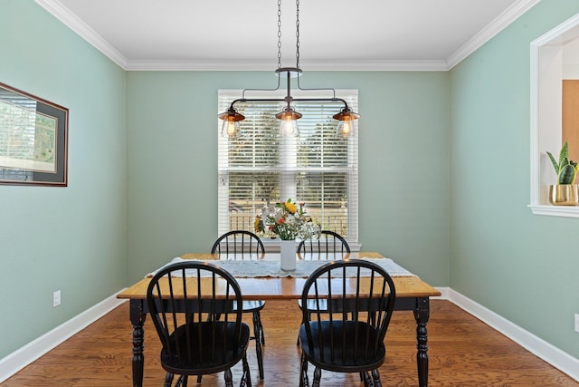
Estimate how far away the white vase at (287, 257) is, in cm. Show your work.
Endpoints: (288, 240), (288, 271)
Real size ≈ 20.0 cm
Apparent size = 271 − 240 = 31 px
Focal length ≈ 380 px
Depth = focal length × real size / apparent size = 380 × 20.0 / 31 = 245.2 cm
